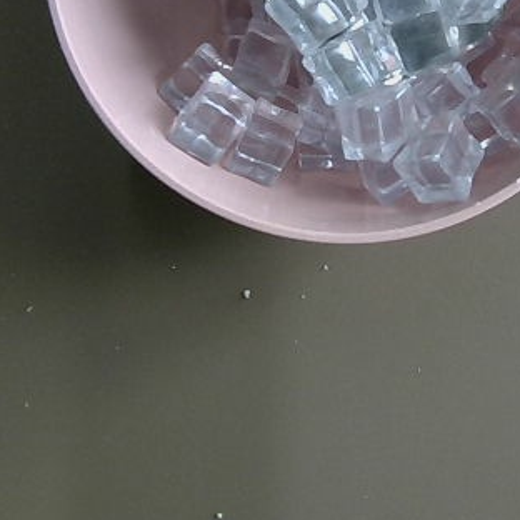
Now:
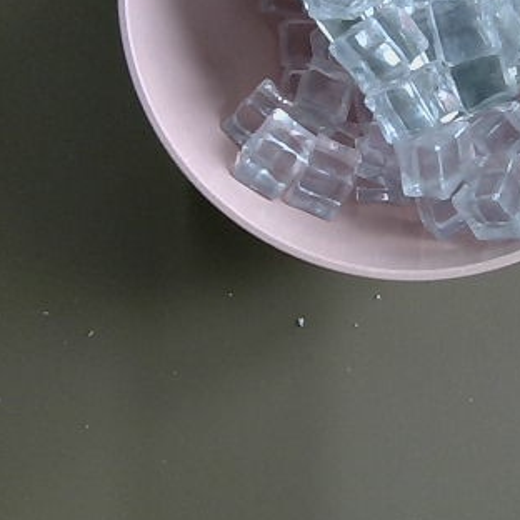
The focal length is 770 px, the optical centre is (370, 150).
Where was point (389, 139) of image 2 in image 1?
[328, 101]
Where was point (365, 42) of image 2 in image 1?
[303, 0]
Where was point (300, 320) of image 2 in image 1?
[246, 292]
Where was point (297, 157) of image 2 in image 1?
[236, 121]
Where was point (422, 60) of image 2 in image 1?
[362, 20]
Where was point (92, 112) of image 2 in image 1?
[27, 81]
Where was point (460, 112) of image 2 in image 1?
[402, 74]
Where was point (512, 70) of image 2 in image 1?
[453, 30]
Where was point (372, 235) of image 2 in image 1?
[314, 201]
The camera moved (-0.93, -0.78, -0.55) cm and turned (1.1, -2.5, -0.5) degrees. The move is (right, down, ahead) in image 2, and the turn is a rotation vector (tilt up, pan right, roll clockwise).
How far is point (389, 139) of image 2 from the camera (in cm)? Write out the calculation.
In image 1: (328, 101)
Lens distortion: small
Without the rotation = (328, 101) rotated by (-1.1, 2.5, 0.5) degrees = (362, 116)
Disparity in x = 362 - 389 = -27 px
Pixels from centre = 362 - 370 = -8 px
Depth = (focal length · move right - pixels from centre · move ahead) / disparity = (770 · (-0.93) - (-8) · (-0.55)) / (-27) = (-716.1 - 4.4) / (-27) = -720.5 / (-27) = 26.7 cm
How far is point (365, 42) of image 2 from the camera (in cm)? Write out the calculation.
In image 1: (303, 0)
Lens distortion: small
Without the rotation = (303, 0) rotated by (-1.1, 2.5, 0.5) degrees = (338, 15)
Disparity in x = 338 - 365 = -27 px
Pixels from centre = 338 - 370 = -32 px
Depth = (focal length · move right - pixels from centre · move ahead) / disparity = (770 · (-0.93) - (-32) · (-0.55)) / (-27) = (-716.1 - 17.6) / (-27) = -733.7 / (-27) = 27.2 cm
